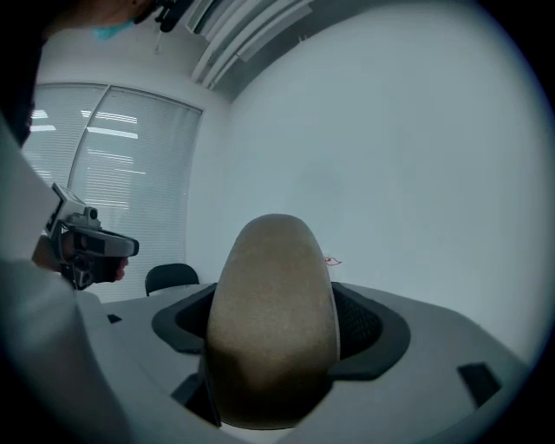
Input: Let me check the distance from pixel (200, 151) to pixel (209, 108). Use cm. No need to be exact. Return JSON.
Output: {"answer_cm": 57}
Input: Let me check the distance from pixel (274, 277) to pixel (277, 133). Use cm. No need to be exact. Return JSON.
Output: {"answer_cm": 79}
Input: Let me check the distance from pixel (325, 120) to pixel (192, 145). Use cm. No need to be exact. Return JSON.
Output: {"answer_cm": 125}
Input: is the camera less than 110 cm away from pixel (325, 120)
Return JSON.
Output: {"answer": true}
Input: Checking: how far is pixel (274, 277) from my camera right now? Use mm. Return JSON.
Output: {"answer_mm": 78}
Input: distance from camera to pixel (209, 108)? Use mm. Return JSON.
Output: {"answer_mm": 1120}
